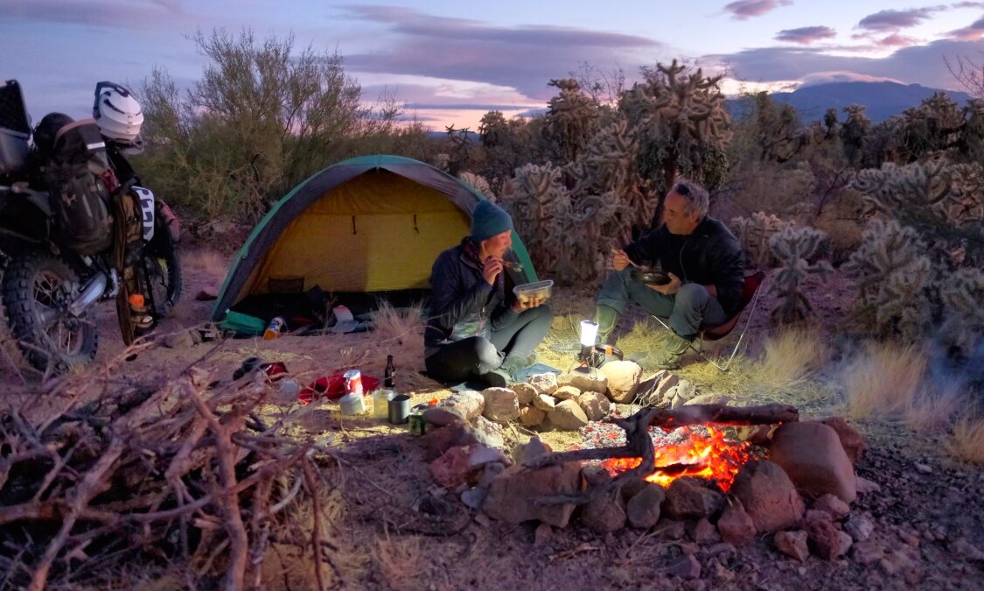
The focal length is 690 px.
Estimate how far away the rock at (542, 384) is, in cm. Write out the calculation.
Endpoints: (527, 381), (557, 381)
Actual size: about 18.2 cm
Size in pixels = 557 - 527 = 30 px
Distance from the camera = focal length * actual size / size in pixels = 690 * 18.2 / 30 = 418.6 cm
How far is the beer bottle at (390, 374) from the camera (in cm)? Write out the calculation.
Endpoints: (389, 354), (389, 389)
Actual size: about 22.7 cm
Size in pixels = 389 - 354 = 35 px
Distance from the camera = focal length * actual size / size in pixels = 690 * 22.7 / 35 = 447.5 cm
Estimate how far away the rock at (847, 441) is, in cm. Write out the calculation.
Endpoints: (824, 418), (857, 461)
Actual size: about 25.3 cm
Size in pixels = sqrt((857 - 824)^2 + (461 - 418)^2) = 54 px
Distance from the camera = focal length * actual size / size in pixels = 690 * 25.3 / 54 = 323.3 cm
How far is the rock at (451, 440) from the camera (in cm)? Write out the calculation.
Endpoints: (425, 454), (480, 432)
Actual size: about 28.5 cm
Size in pixels = sqrt((480 - 425)^2 + (454 - 432)^2) = 59 px
Distance from the camera = focal length * actual size / size in pixels = 690 * 28.5 / 59 = 333.3 cm
